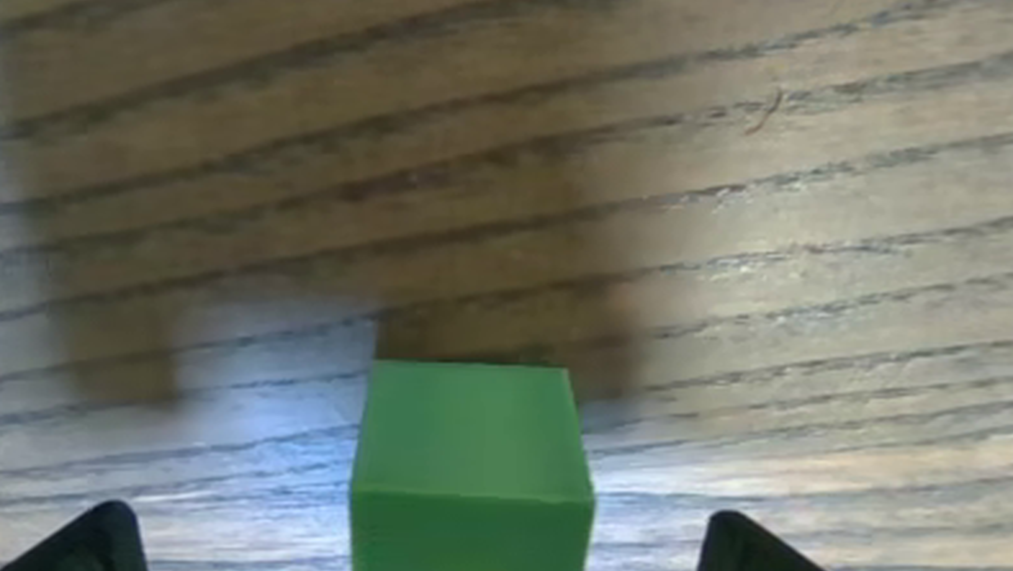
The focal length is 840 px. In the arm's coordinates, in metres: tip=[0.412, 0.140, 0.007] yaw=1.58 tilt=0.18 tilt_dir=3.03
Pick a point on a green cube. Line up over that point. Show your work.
Green cube: pixel (471, 510)
Where the gripper would land: (423, 542)
Offset right in the image: about 0.006 m
Offset up in the image: about 0.009 m
Image right, in the arm's axes = (cos(yaw), sin(yaw)) = (cos(1.58), sin(1.58)) = (-0.009, 1.000)
Image up, in the arm's axes = (-sin(yaw), cos(yaw)) = (-1.000, -0.009)
Move = offset right * image right + offset up * image up = 0.006 * (-0.009, 1.000) + 0.009 * (-1.000, -0.009) = (-0.009, 0.006) m
New position = tip + move = (0.412, 0.140) + (-0.009, 0.006) = (0.403, 0.146) m
Distance to move = sqrt((-0.009)^2 + 0.006^2) = 0.011 m
Lined up to begin with (within 0.02 m)? 0.011 < 0.02, so yes
